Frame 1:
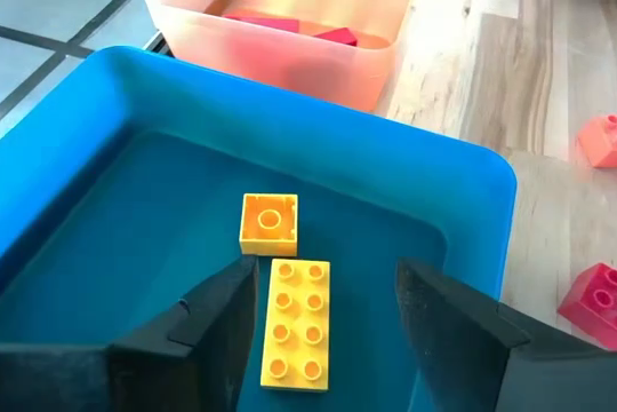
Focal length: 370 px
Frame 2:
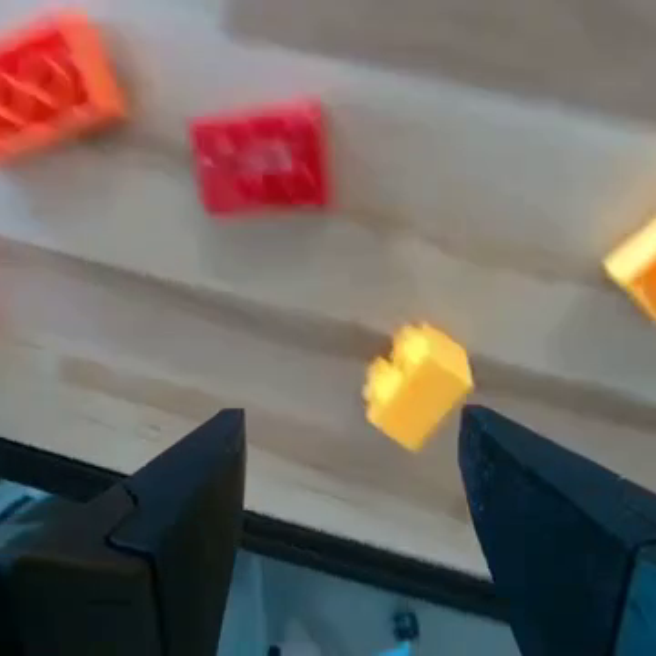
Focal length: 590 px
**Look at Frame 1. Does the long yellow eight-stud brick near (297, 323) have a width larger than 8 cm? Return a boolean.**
False

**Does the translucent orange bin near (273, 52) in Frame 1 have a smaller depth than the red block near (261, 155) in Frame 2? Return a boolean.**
False

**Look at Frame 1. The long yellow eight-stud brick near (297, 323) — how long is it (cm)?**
6.3 cm

